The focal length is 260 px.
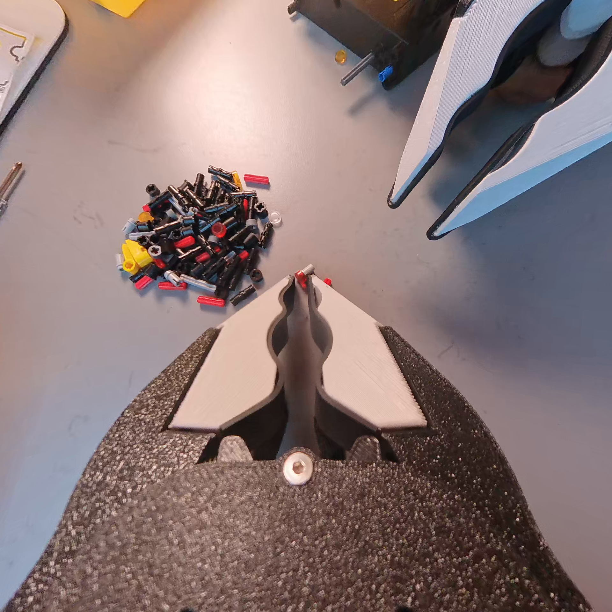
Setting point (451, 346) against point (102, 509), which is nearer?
point (102, 509)

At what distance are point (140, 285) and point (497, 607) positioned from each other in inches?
7.12

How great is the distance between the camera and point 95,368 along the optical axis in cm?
14.9

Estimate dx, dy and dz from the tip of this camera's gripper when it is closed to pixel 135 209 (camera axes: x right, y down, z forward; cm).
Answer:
(-11.2, -4.8, 1.5)

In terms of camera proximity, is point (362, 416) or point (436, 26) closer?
point (362, 416)

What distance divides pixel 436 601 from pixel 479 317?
0.14m

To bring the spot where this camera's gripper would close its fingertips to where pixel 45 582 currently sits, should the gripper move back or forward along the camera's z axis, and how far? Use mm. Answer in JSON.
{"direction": "back", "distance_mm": 111}

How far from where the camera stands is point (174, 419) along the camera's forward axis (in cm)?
6.5

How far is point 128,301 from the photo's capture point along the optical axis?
0.16 m

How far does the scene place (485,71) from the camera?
9.4 centimetres

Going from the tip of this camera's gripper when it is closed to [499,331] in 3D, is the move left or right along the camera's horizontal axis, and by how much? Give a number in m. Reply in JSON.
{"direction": "right", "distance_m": 0.110}

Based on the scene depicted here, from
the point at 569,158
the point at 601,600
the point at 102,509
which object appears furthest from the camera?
the point at 601,600

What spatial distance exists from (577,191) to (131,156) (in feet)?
0.96

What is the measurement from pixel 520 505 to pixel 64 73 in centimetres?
33.8

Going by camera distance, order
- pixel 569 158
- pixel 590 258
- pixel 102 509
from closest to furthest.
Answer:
1. pixel 102 509
2. pixel 569 158
3. pixel 590 258

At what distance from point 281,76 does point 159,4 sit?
121 millimetres

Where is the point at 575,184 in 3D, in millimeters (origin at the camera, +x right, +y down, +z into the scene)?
(170, -77, 162)

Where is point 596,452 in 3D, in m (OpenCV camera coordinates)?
(0.150, 0.075, 0.132)

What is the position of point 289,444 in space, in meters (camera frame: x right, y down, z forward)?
(-0.009, 0.075, 0.138)

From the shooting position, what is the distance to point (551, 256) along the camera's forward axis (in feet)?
0.50

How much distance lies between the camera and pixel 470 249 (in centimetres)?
15.6

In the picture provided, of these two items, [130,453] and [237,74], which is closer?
[130,453]

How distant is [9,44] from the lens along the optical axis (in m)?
0.18

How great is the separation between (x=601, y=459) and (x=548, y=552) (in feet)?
0.47

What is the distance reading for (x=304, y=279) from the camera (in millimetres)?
154

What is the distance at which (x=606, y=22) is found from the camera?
3.42 inches

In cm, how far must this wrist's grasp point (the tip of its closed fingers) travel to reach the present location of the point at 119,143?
16.4
